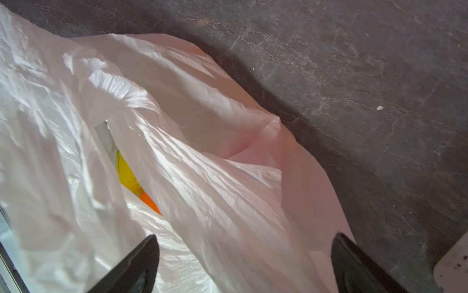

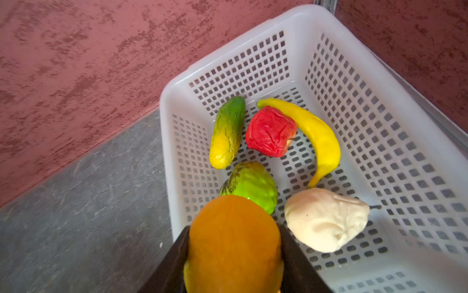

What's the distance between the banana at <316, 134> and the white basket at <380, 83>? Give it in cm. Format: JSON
{"estimate_cm": 8.7}
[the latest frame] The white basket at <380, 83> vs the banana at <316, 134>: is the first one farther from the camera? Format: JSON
{"estimate": false}
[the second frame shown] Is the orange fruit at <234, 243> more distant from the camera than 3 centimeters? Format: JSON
{"estimate": true}
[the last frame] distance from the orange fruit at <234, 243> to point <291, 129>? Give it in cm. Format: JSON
{"estimate_cm": 18.7}
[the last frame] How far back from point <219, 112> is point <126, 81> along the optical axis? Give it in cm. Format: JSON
{"estimate_cm": 6.9}
